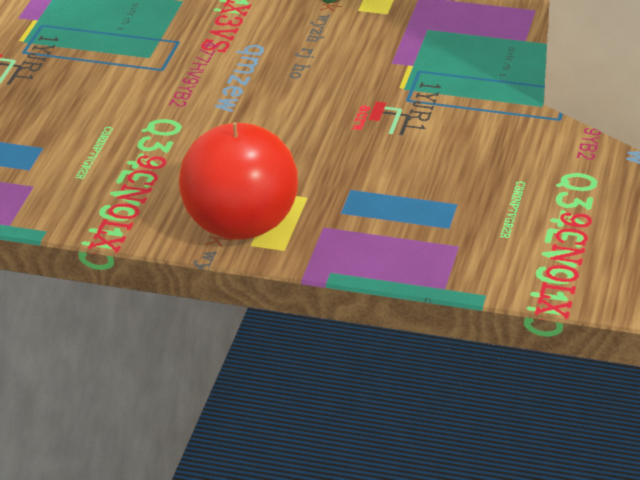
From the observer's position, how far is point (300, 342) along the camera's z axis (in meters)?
2.46

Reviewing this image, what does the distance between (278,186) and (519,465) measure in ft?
3.70

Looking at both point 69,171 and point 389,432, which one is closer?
point 69,171

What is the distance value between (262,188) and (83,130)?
0.20 metres

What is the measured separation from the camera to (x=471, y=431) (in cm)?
232.3

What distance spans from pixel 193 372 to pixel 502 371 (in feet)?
1.29

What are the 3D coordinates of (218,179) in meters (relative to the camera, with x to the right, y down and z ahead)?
(-0.064, -0.038, 1.211)

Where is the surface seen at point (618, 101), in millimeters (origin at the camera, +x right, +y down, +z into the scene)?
(203, -94, 1314)

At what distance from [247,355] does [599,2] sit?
1.23 m

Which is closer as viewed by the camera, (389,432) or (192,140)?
(192,140)

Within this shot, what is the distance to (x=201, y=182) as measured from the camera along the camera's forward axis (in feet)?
3.99

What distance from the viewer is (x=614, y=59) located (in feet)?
4.26

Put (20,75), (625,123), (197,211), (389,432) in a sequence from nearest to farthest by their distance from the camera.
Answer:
(197,211)
(625,123)
(20,75)
(389,432)

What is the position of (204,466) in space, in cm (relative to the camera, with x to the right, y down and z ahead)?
(-13.7, 26.9, 228.9)

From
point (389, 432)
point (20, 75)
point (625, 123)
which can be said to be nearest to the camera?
point (625, 123)

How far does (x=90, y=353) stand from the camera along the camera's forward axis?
6.302 ft

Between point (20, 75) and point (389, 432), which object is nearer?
point (20, 75)

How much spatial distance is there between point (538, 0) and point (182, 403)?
37.01 inches

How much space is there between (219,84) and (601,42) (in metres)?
0.28

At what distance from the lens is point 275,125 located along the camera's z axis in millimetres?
1357

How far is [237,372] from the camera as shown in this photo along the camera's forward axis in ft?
7.93

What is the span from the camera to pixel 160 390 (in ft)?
7.14

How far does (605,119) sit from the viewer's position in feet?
4.37
